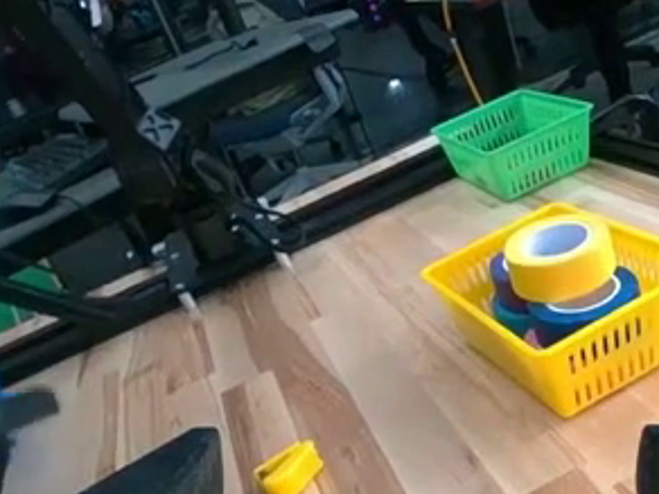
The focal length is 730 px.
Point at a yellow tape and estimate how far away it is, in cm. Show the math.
Pixel: (556, 249)
Endpoints: (508, 270), (612, 247)
Apparent size = sqrt((612 - 508)^2 + (270 - 247)^2) = 107 px
Actual size ≈ 5.7 cm
Depth = focal length * actual size / apparent size = 730 * 5.7 / 107 = 38.9 cm
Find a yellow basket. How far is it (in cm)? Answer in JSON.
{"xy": [572, 373], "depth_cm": 38.3}
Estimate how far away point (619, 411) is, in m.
0.39
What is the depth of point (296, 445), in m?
0.45
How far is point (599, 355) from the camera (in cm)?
38.3
